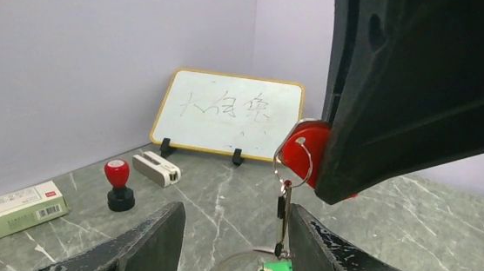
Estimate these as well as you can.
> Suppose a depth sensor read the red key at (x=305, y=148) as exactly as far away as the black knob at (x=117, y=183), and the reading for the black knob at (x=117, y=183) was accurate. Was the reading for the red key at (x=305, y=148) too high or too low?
too high
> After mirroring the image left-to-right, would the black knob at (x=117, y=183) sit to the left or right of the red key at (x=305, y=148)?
right
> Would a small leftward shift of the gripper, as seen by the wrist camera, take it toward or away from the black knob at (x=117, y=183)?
toward
